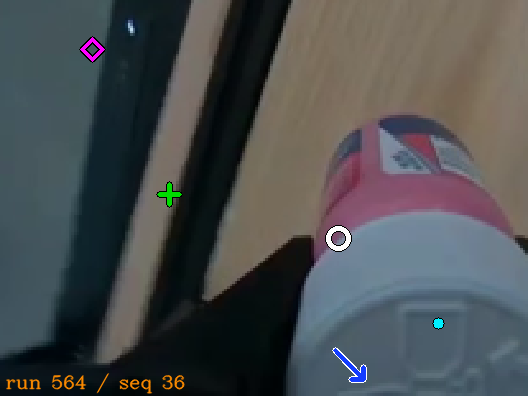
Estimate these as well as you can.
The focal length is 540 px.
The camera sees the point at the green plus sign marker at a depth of 22.4 centimetres.
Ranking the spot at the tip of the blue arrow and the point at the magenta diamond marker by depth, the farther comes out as the point at the magenta diamond marker.
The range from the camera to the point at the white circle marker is 7.7 centimetres.
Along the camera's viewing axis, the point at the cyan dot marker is 5.9 centimetres out.
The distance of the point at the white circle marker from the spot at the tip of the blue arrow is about 2.1 centimetres.
